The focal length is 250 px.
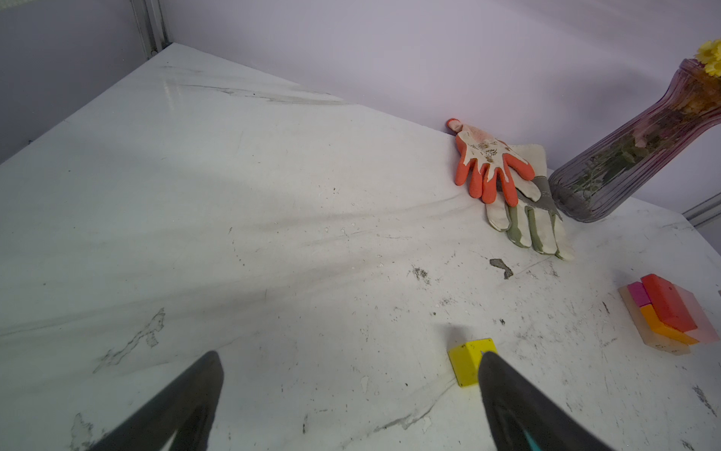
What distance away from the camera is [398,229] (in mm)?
316

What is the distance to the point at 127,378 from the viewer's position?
6.54 inches

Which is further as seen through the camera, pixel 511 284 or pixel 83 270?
pixel 511 284

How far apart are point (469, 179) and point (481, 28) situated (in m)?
0.218

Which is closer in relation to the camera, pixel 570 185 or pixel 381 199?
pixel 381 199

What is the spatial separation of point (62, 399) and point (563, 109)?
0.717m

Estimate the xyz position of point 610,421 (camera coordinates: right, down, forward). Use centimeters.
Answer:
(24.0, 17.5, 25.6)

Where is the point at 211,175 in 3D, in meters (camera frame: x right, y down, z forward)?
(-0.166, -0.052, 0.279)

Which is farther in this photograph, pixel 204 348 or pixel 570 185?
pixel 570 185

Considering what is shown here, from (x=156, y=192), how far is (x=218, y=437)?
0.210 meters

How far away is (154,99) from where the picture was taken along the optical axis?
0.320 m

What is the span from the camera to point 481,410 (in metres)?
0.224

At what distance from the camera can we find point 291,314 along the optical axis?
221 mm

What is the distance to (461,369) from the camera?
0.228m

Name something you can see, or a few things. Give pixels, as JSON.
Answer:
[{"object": "low tower", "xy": [665, 312]}]

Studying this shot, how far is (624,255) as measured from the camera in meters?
0.440

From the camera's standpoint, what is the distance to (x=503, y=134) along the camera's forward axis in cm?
52.5

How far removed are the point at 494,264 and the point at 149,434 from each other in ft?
1.147
